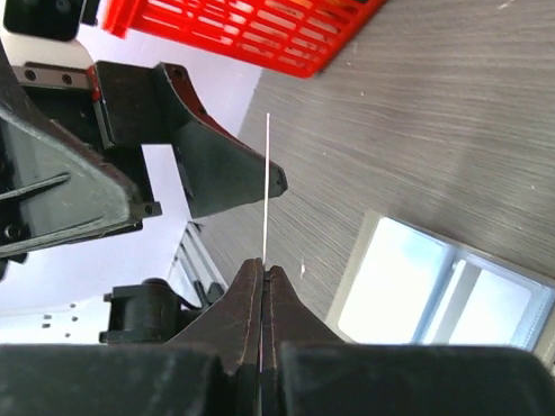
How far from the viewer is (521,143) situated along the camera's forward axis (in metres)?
0.281

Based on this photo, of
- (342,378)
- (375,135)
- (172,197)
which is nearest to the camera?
(342,378)

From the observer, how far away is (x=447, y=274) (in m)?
0.289

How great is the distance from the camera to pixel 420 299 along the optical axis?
0.978 feet

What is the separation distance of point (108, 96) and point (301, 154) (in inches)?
11.64

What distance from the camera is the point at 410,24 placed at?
409mm

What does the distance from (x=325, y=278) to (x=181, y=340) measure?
34.4cm

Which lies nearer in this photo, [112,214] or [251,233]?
[112,214]

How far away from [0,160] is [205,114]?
0.116 m

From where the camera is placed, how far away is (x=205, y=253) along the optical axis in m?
0.701

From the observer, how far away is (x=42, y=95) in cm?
23.1

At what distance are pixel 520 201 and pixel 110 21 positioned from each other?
0.387 m

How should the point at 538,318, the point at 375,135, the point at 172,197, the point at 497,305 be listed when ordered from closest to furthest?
the point at 538,318 < the point at 497,305 < the point at 375,135 < the point at 172,197

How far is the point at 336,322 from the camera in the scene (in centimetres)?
35.3

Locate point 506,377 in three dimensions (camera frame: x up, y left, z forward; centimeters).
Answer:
(-1.3, -1.7, 3.3)

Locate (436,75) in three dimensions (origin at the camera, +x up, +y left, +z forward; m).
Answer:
(0.107, -0.129, 0.362)

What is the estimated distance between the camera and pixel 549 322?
0.231m

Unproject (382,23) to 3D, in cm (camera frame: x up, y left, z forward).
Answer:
(18.6, -10.5, 44.8)

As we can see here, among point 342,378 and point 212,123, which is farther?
point 212,123

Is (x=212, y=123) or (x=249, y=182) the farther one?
(x=212, y=123)

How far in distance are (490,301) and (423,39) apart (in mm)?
238

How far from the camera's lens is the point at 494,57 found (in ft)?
1.037

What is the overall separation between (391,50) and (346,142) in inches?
3.77
